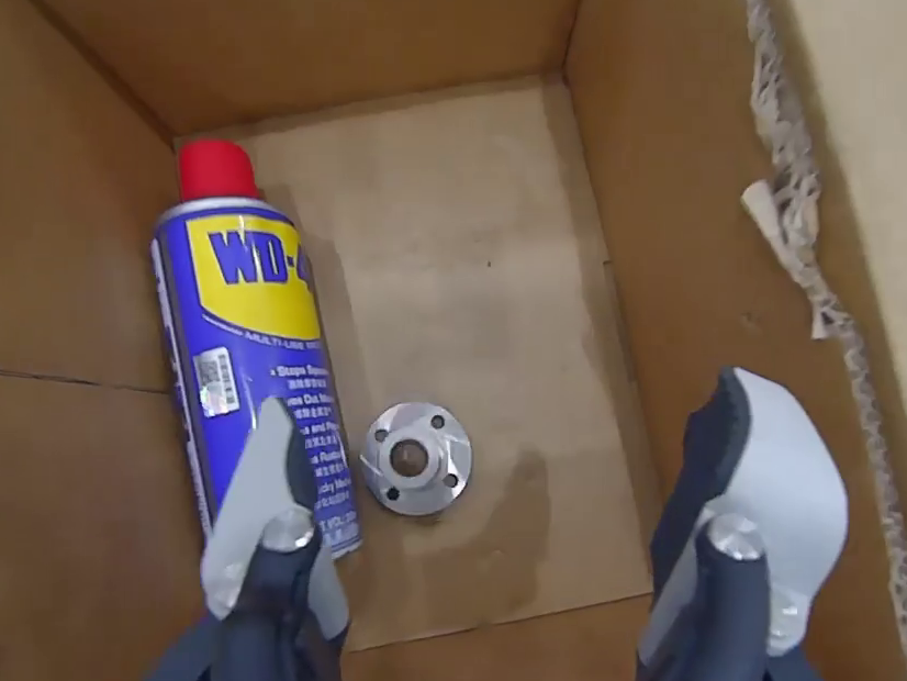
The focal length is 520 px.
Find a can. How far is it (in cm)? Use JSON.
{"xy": [241, 316], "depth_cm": 20.4}
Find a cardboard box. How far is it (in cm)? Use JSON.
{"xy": [490, 63], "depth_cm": 27.1}
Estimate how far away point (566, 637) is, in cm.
23.8
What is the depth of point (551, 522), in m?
0.265
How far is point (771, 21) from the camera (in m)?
0.131
